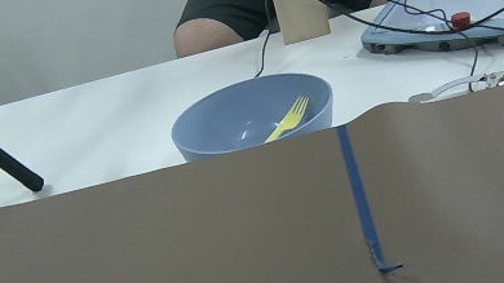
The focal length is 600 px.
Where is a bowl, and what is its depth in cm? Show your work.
Pixel: (233, 119)
Edge pixels: (172, 132), (331, 93)
Size in the image = √((331 − 172)² + (132 − 93)²) = 164 px
True size ≈ 19.5 cm
Distance = focal length × true size / size in the image = 600 × 19.5 / 164 = 71.3 cm
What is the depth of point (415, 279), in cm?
40.3
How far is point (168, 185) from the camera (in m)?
0.593
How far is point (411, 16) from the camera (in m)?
1.017
